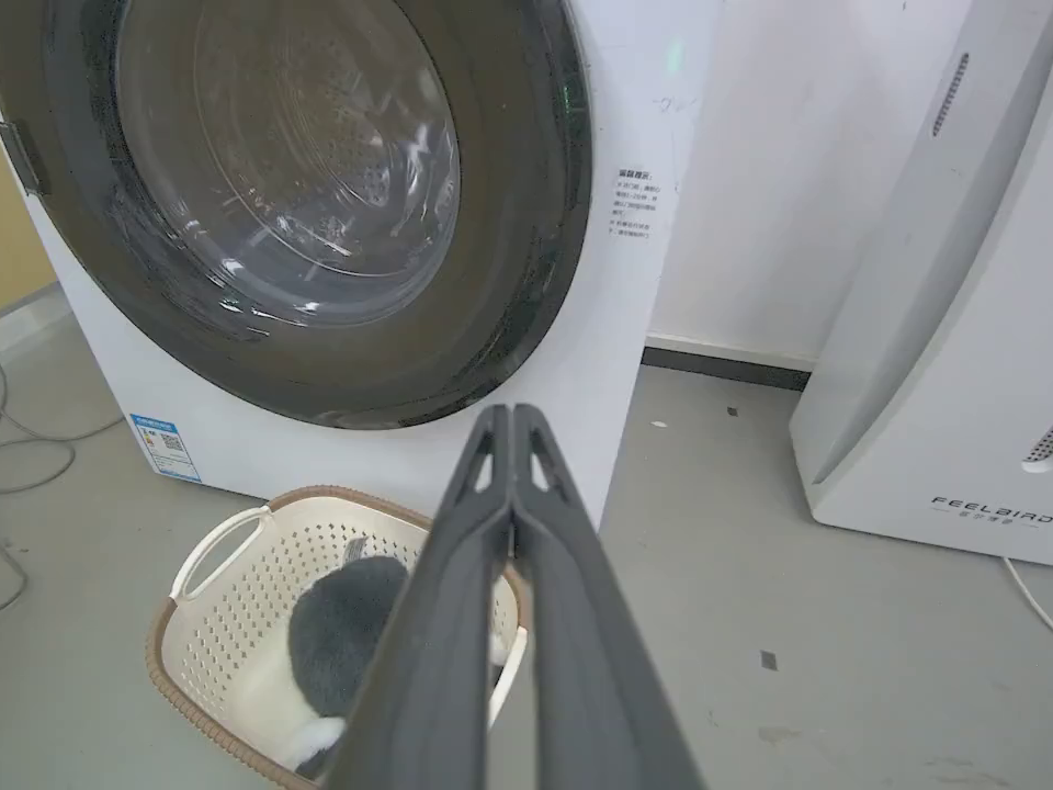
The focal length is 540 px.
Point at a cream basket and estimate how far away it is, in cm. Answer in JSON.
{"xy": [223, 616], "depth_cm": 52.2}
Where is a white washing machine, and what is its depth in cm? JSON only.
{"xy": [350, 184], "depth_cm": 46.9}
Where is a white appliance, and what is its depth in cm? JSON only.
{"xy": [998, 424], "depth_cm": 56.9}
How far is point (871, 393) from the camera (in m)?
0.641
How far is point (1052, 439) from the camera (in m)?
0.565
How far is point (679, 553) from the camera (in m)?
0.715
